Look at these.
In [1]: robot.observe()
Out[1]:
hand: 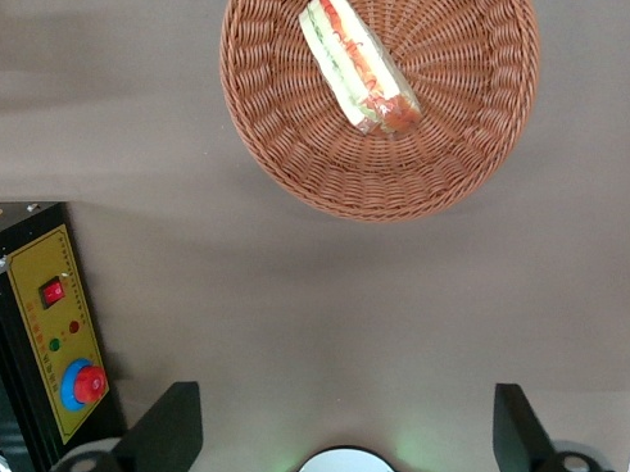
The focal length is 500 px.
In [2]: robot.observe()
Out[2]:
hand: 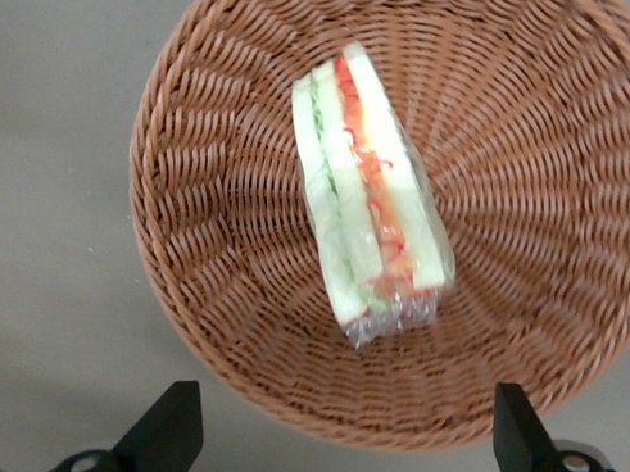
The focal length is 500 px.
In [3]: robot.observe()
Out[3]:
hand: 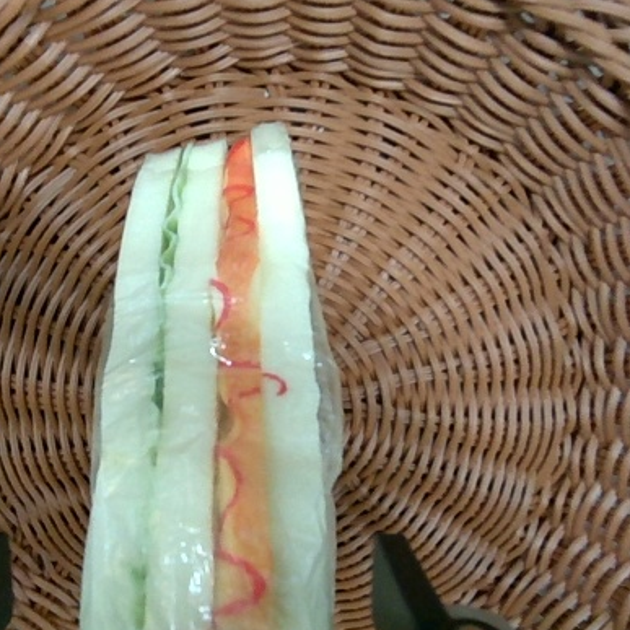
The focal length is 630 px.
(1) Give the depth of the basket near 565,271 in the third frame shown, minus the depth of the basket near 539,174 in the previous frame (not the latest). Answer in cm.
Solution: -8.2 cm
